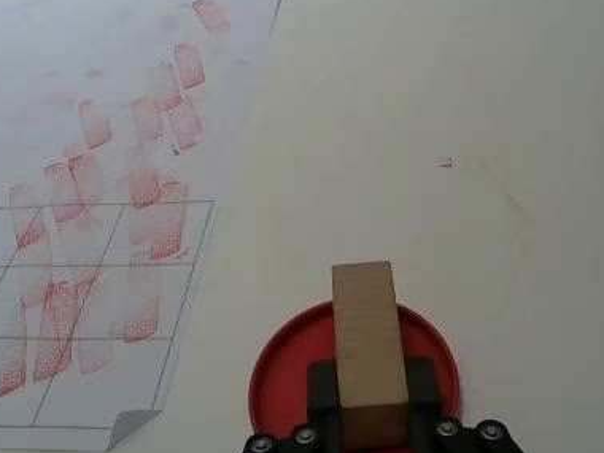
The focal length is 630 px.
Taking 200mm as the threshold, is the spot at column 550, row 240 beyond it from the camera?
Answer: yes
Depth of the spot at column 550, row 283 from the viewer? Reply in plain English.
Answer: 238mm, roughly.
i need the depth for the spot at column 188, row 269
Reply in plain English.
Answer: Roughly 270mm.
